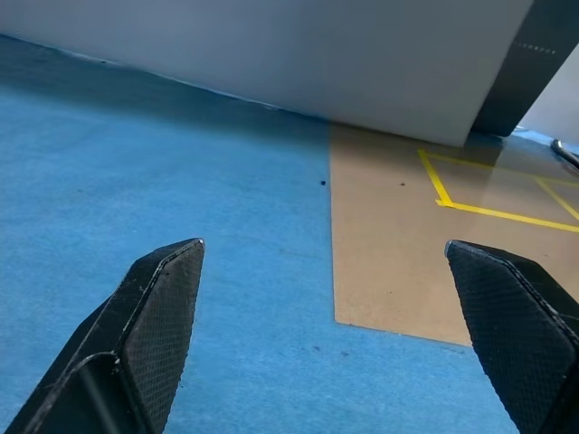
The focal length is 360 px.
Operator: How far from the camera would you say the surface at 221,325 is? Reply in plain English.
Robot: Measured from the camera, the surface at 221,325 is 7.6 in away.
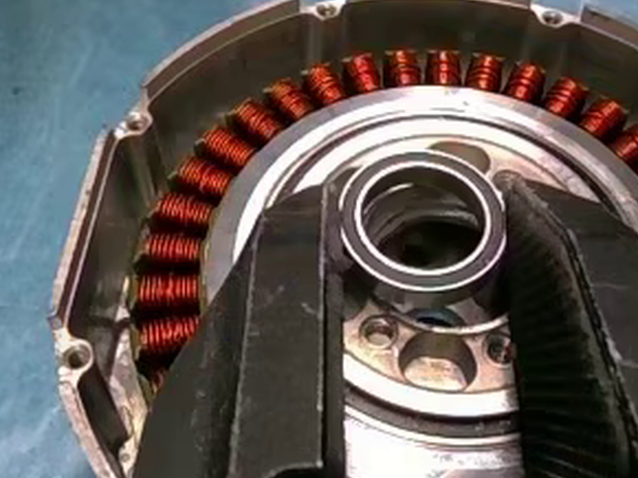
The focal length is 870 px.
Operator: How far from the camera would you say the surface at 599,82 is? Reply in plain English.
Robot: Measured from the camera, the surface at 599,82 is 4.9 in away.
